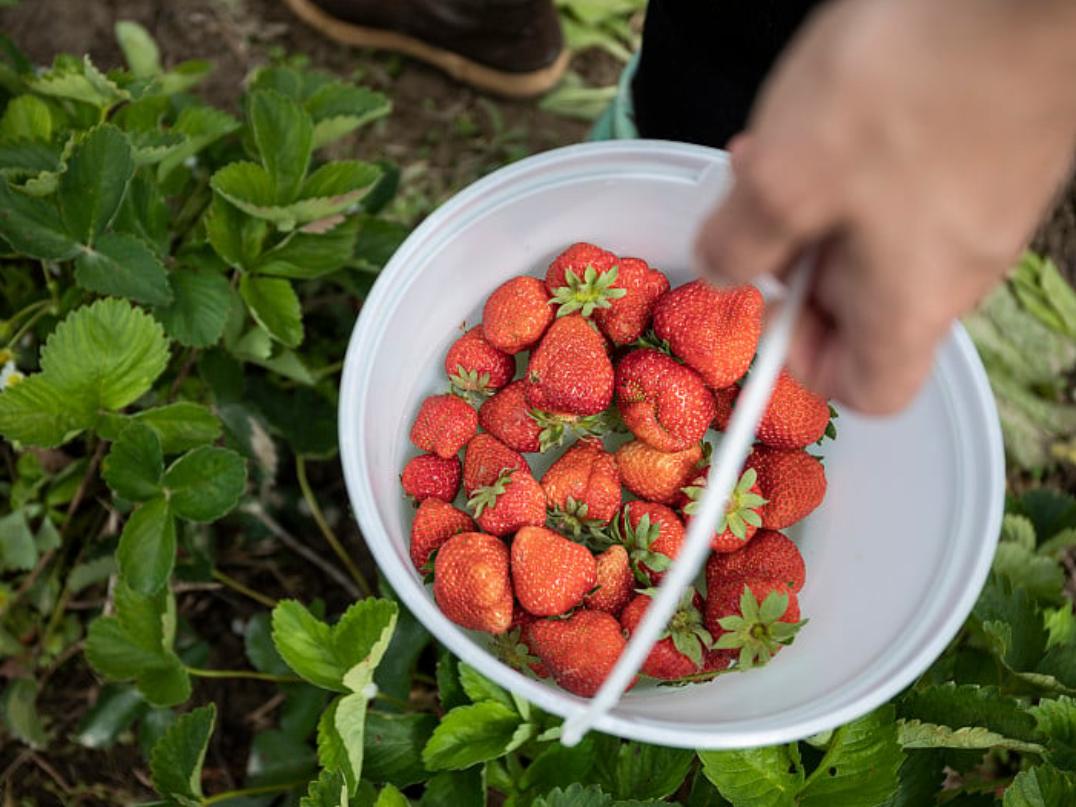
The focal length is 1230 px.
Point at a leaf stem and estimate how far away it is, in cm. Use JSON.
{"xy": [327, 530], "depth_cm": 62.1}
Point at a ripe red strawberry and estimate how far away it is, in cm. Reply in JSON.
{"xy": [711, 329], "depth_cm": 49.3}
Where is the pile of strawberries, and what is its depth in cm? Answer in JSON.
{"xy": [610, 473], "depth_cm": 50.9}
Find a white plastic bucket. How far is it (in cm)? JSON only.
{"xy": [851, 542], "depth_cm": 52.3}
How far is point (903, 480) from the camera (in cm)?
51.0
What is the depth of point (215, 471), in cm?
50.2
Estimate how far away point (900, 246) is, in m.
0.297
